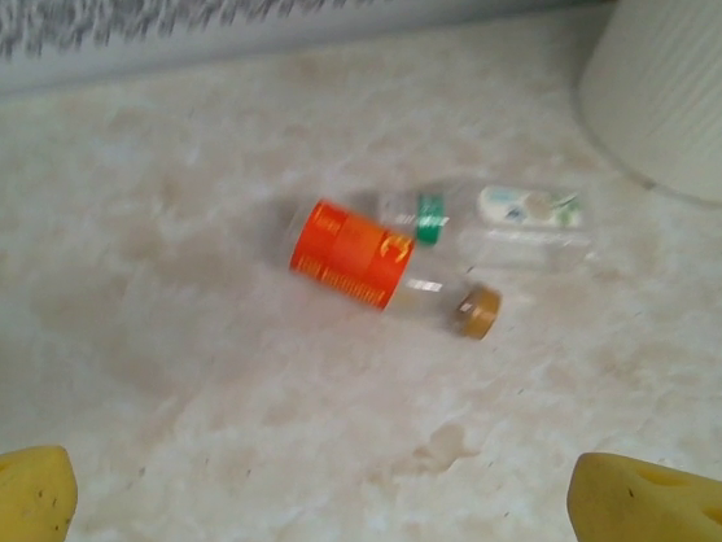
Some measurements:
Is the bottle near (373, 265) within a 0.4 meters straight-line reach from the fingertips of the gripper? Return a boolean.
true

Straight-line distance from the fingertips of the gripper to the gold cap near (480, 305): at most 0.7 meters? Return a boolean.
true

